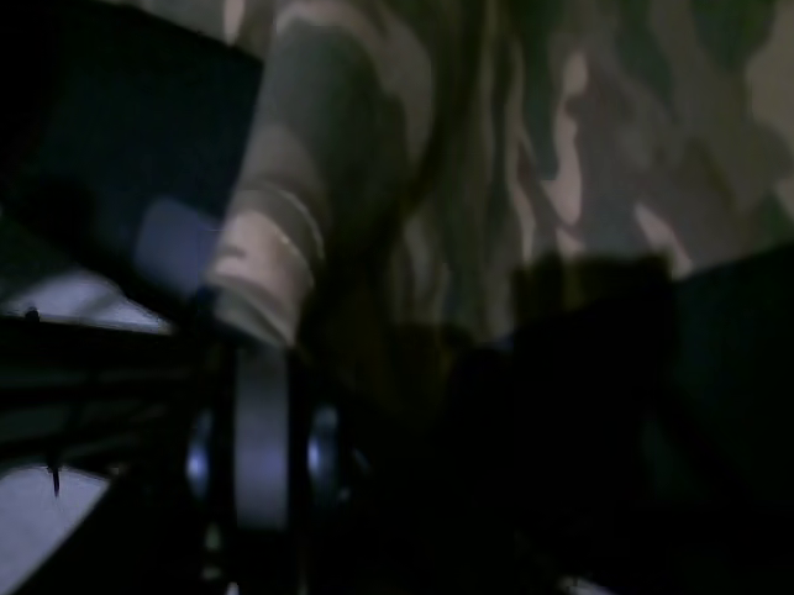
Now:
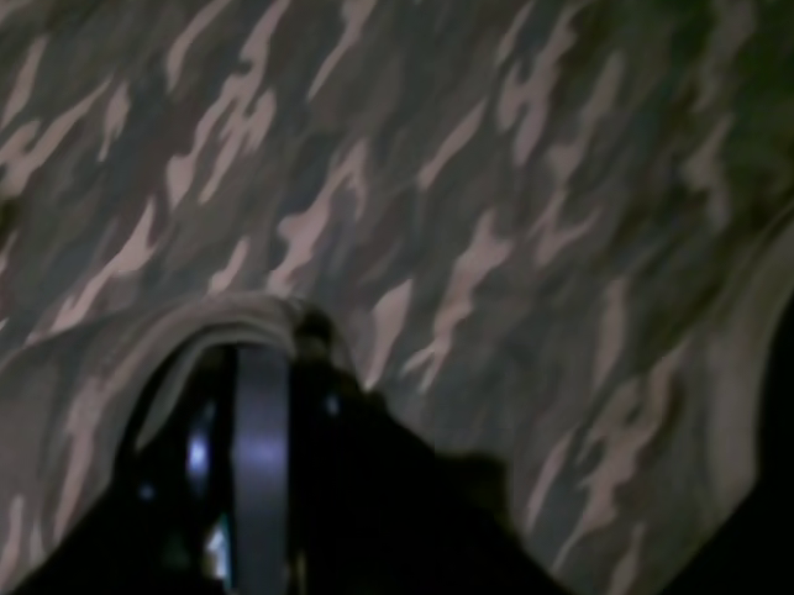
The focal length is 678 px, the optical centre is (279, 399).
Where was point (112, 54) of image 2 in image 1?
out of view
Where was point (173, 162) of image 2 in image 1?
out of view
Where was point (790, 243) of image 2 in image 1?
out of view
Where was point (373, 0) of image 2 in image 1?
out of view
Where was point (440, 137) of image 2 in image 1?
out of view
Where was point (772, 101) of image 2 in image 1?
out of view
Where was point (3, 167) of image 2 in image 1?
out of view
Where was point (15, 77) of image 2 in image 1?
out of view
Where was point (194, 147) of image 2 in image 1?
out of view
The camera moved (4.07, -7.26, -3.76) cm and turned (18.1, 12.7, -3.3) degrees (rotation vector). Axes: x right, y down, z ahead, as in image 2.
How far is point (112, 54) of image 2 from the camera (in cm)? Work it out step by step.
In image 1: out of view, so can't triangulate
Estimated depth ≈ 33.7 cm
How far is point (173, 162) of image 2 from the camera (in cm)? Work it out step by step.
In image 1: out of view, so can't triangulate
Estimated depth ≈ 31.8 cm
